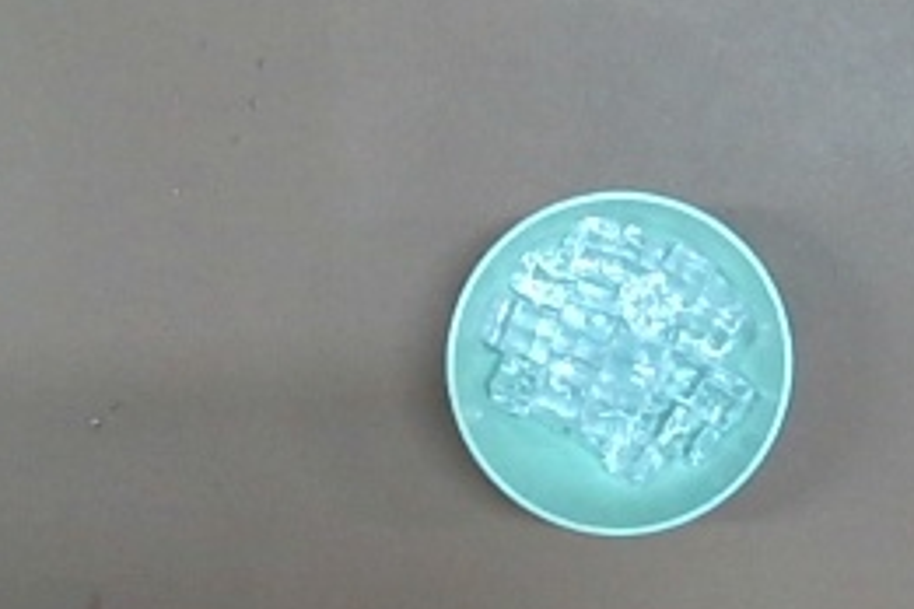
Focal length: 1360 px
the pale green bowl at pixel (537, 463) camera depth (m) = 0.558
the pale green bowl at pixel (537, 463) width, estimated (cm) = 13.6
